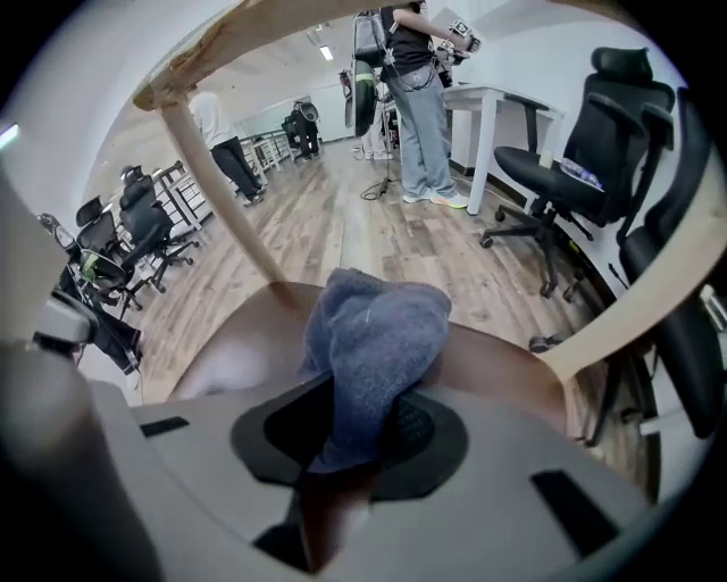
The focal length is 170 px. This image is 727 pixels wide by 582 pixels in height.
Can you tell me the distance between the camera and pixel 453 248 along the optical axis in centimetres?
76.8

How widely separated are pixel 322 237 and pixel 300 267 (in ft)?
0.862

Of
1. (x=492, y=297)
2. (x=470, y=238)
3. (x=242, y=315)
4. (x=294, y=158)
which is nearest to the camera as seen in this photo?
(x=242, y=315)

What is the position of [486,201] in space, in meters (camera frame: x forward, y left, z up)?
(1.009, -0.957, 0.656)

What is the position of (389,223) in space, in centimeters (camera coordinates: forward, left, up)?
(98.4, -19.1, 40.4)

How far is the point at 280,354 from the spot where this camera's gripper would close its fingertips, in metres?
0.075

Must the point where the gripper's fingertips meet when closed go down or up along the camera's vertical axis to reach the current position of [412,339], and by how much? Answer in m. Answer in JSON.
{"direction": "up", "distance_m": 0.029}

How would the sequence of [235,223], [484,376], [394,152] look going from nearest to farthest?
[484,376] → [235,223] → [394,152]

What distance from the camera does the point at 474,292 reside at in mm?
602

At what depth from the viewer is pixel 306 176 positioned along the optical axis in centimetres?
209.6

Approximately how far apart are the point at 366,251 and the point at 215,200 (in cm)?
76.0

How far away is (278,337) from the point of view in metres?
0.157

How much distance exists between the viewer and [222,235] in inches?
56.68

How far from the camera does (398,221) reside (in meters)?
0.984

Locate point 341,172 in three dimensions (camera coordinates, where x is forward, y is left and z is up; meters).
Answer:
(1.902, 0.199, 1.484)

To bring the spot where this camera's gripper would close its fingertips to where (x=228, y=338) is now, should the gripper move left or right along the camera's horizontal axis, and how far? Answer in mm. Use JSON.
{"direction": "left", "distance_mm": 140}

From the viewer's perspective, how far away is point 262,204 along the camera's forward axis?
1.727 metres

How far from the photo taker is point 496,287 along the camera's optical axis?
59.4cm

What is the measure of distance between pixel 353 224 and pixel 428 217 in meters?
0.467

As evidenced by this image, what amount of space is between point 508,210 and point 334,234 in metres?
1.055

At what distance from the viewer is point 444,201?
100.6cm

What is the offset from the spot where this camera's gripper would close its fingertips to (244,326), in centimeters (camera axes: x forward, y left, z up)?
(6.6, 12.0, 1.2)

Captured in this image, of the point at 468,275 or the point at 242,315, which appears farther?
the point at 468,275

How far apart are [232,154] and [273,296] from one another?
2.275 metres

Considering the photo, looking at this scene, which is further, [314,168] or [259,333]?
[314,168]

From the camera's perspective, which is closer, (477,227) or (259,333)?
(259,333)

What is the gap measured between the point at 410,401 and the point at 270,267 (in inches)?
8.12
